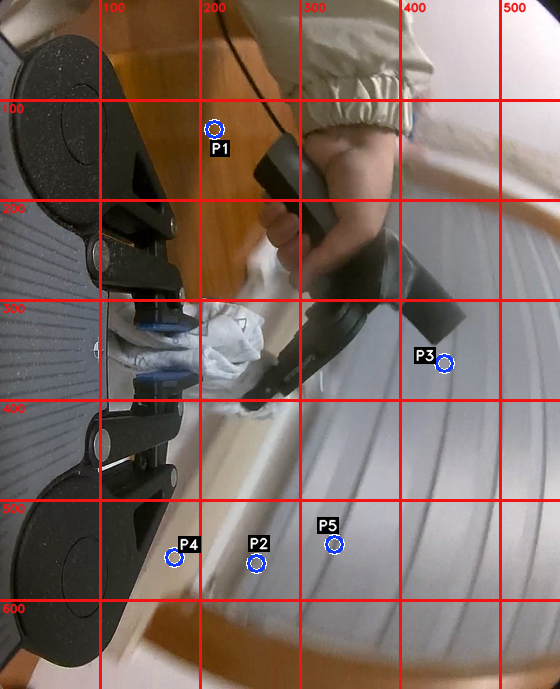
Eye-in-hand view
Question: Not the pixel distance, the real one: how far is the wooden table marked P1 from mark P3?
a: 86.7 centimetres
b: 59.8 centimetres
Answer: b

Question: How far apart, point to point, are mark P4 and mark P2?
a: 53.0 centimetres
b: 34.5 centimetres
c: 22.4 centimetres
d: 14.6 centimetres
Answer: d

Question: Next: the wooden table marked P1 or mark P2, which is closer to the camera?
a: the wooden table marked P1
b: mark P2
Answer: a

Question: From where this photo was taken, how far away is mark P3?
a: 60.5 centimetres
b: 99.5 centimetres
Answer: a

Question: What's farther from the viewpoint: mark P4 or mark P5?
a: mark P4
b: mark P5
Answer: b

